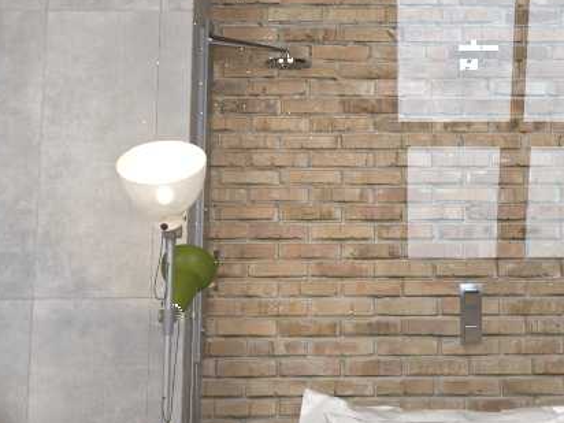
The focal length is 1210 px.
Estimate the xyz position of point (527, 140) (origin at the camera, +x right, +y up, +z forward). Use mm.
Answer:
(833, 238, 4073)

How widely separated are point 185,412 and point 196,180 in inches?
36.3

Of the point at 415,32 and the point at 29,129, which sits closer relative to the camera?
the point at 415,32

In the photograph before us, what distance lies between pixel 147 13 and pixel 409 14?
123 centimetres

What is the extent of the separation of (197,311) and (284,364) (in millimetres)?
338

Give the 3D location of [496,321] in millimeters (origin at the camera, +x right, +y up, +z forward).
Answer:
(714, -367, 4050)

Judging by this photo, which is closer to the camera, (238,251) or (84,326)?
(238,251)

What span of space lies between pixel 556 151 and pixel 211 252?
1213mm

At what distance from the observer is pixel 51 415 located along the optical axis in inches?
190

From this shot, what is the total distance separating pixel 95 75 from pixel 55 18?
285mm

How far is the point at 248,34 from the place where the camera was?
420cm

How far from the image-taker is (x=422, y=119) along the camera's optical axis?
4.12m

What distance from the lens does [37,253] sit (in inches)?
192

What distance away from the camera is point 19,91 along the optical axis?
492 cm

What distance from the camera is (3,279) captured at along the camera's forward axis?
4881mm

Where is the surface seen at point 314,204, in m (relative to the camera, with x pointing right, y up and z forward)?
(0.11, 0.02, 4.14)

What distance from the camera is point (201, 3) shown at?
4.22 metres

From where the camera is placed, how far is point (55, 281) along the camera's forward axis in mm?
4859

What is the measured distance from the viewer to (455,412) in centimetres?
379

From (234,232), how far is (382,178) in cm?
53
